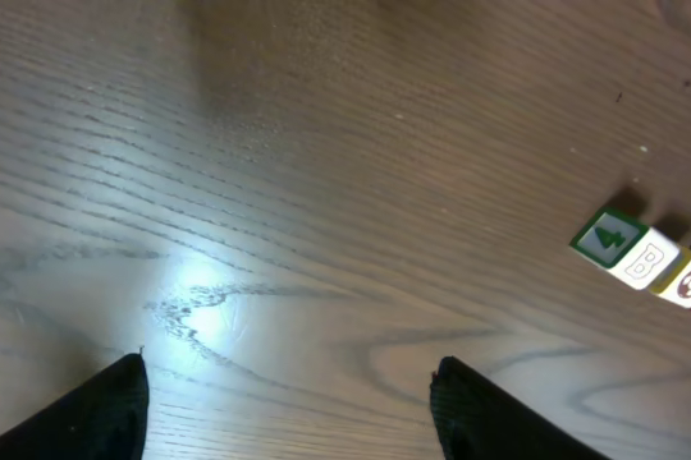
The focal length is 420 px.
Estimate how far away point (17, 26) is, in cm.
15.3
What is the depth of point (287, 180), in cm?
19.8
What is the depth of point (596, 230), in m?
0.233
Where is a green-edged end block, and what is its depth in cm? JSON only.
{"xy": [613, 231], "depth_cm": 22.4}
